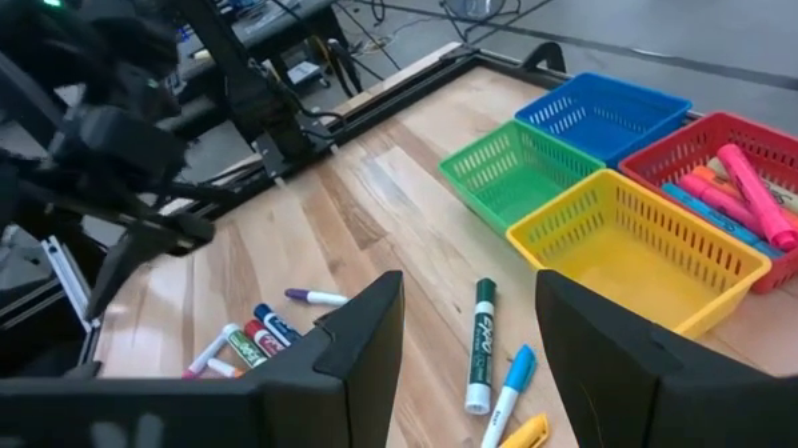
Name the object, the green label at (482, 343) or the red marker at (264, 340), that is closer to the gripper's fingertips. Return JSON.
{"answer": "green label"}
The green marker at (478, 392) and the pink marker at (778, 230): which one is farther from the gripper's fingertips? Return JSON.
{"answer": "pink marker"}
Please indicate whether the gripper jaws are to the right or left of the green tray at (517, 167) in the image. Return JSON.
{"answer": "left"}
Suppose the green marker at (478, 392) doesn't move. Would the green tray at (517, 167) have to travel farther from the camera or closer to the camera to reach it? Return JSON.
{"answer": "closer"}
